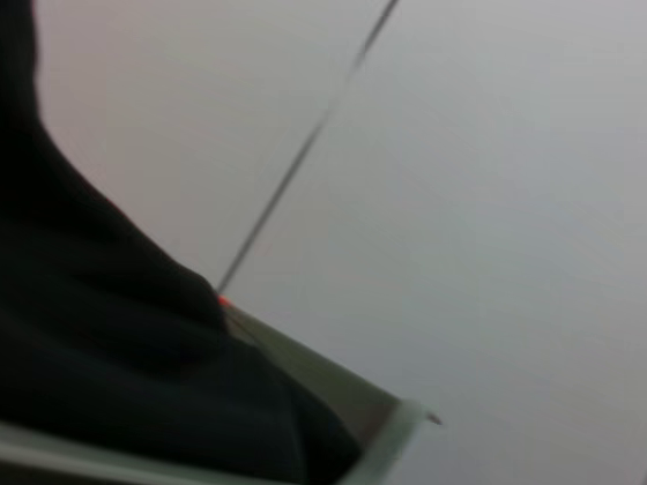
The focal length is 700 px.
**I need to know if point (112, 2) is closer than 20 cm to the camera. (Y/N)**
N

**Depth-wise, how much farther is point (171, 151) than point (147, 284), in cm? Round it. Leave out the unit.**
31

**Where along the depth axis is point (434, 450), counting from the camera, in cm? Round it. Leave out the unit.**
53

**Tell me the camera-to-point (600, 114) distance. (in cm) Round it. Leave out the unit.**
56

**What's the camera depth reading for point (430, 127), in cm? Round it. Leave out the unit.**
51

